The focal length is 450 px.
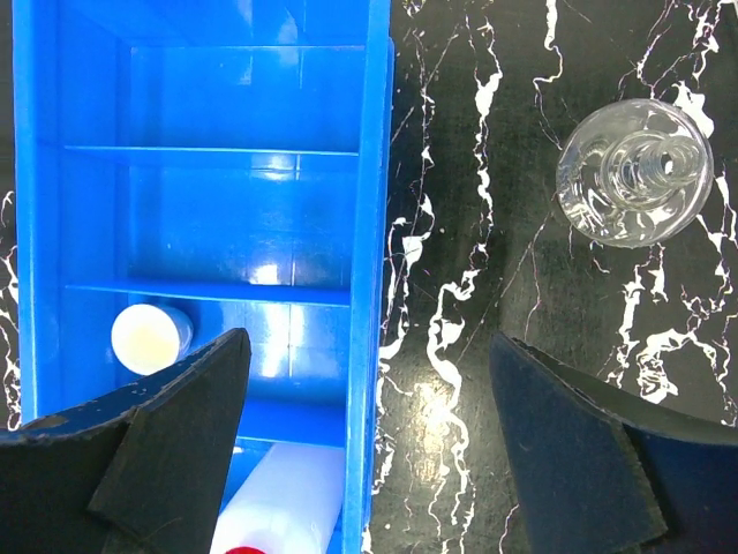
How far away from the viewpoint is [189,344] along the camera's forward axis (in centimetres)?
32.3

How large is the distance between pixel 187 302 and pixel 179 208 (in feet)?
0.220

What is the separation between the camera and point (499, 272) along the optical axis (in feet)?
0.981

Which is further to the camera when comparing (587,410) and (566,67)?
(566,67)

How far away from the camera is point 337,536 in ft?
0.856

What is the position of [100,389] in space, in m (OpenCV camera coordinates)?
(-0.183, 0.072, 0.300)

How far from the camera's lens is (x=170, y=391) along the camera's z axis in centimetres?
9.3

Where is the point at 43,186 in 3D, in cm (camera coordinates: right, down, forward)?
(-18.3, -5.3, 24.7)

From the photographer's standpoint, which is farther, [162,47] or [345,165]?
[162,47]

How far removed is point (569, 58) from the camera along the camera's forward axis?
0.283 meters

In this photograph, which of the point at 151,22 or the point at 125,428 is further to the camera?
the point at 151,22

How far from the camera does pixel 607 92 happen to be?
0.924ft

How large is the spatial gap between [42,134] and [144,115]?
0.081 m

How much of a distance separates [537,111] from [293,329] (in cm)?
21.7

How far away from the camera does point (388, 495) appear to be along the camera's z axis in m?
0.322

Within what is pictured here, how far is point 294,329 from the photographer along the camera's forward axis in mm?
316

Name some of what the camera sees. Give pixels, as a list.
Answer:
- clear beaker (634, 171)

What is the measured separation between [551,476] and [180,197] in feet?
0.979
